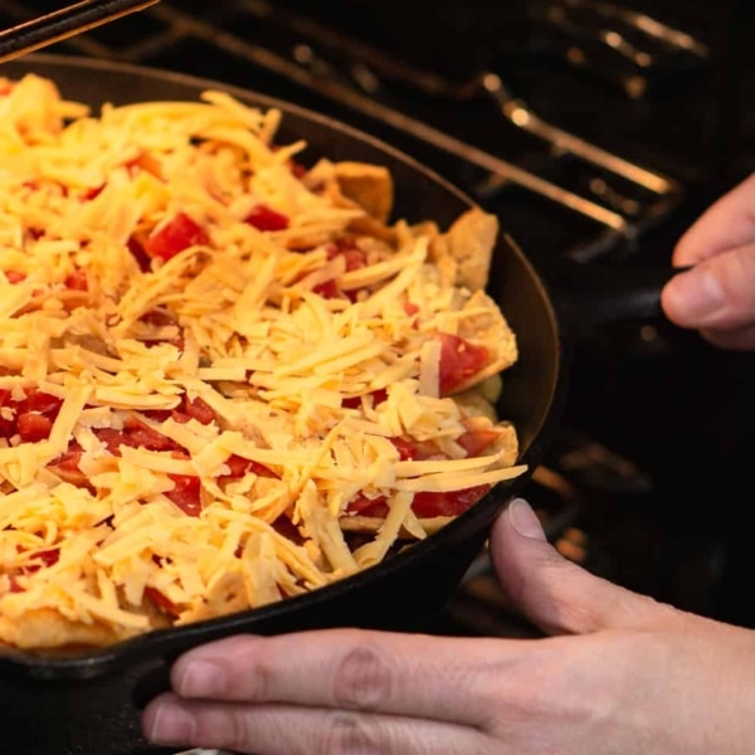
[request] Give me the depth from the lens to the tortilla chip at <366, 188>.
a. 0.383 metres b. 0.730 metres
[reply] b
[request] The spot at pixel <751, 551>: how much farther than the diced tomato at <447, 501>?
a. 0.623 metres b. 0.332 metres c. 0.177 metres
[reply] b
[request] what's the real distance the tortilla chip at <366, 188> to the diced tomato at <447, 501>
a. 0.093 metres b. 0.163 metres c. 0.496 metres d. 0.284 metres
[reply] b
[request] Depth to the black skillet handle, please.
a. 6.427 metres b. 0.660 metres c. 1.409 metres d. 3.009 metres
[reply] b
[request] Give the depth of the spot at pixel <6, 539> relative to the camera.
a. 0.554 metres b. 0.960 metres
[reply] a
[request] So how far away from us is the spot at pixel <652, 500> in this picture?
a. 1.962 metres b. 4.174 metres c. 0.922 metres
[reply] c
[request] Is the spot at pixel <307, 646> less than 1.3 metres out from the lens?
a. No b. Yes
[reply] b
